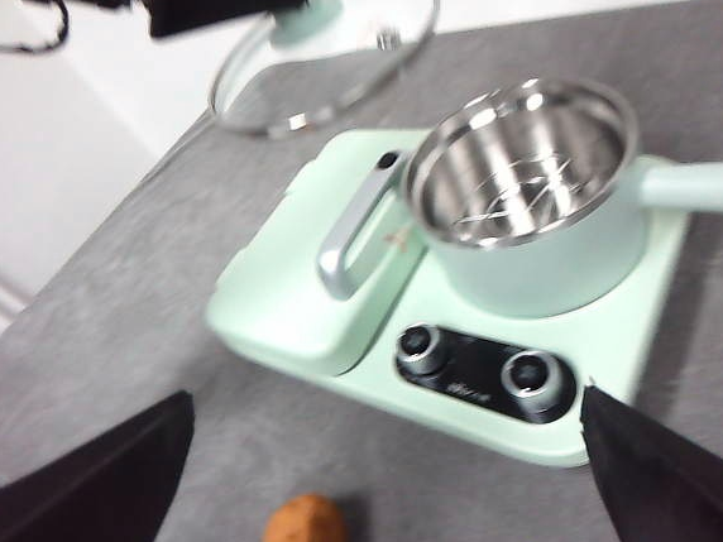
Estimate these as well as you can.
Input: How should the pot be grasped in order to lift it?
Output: It should be grasped firmly by its side handle and kept level.
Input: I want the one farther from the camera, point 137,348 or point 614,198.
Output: Point 137,348
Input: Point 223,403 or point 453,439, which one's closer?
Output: Point 453,439
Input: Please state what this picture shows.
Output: The picture shows a mint-green kitchen appliance with a metal-lined pot on a grey surface, while a glass lid appears above it.
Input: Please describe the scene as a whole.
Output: A pale green appliance stands on a grey surface, with an open pot on its right side and a section with a silver handle on its left. A round glass lid is visible near the top of the view, and part of an orange object appears at the bottom. Dark gripper fingers extend into the lower corners.
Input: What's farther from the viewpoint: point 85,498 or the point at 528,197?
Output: The point at 528,197
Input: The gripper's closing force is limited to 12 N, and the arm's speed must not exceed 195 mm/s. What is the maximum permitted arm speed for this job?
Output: The maximum permitted arm speed is 195 mm/s.
